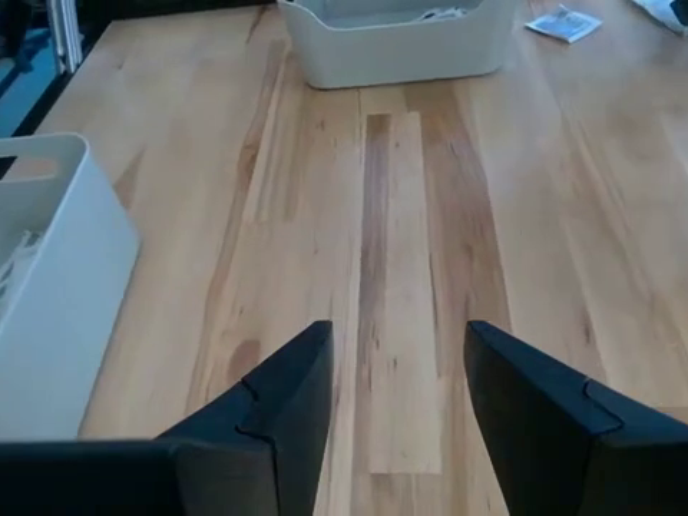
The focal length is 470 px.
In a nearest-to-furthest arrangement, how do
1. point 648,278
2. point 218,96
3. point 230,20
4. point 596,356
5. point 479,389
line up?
point 479,389, point 596,356, point 648,278, point 218,96, point 230,20

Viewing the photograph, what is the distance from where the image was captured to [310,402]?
3.10 inches

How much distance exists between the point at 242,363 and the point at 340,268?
0.083 metres

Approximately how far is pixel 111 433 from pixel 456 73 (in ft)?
1.205

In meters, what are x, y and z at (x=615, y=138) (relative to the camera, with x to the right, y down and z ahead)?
(0.201, -0.089, 0.334)

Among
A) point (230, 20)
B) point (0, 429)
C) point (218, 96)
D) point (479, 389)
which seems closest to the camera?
point (479, 389)

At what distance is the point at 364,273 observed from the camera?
0.971ft

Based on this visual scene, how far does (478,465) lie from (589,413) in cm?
18.0

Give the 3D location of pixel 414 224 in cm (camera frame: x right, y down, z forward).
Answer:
(4.8, -2.3, 31.3)

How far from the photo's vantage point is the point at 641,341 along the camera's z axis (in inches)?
9.53

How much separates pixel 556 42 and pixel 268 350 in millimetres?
375

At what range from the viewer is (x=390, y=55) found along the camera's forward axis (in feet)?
1.250

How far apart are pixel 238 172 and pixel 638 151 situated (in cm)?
29.8

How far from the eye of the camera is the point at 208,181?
369 millimetres

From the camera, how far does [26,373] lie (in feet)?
0.719

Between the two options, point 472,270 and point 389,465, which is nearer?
point 389,465

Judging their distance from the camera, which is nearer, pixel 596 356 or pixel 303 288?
pixel 596 356

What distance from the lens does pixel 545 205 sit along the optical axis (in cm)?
30.6

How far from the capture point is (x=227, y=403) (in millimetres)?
67

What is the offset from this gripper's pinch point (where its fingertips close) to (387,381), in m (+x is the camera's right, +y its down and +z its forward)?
(0.009, 0.049, 0.143)

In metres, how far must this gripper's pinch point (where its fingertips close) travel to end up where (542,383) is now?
0.041

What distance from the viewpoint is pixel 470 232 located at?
0.992ft

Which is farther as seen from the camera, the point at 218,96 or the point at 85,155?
the point at 218,96

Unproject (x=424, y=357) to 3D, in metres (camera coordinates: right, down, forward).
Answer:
(0.045, 0.055, 0.256)

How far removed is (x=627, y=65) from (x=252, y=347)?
1.246ft

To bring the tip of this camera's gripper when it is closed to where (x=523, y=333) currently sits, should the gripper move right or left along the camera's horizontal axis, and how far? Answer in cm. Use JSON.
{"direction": "right", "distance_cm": 8.6}

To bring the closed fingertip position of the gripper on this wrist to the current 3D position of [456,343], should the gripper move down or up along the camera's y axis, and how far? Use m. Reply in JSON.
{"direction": "down", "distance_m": 0.029}
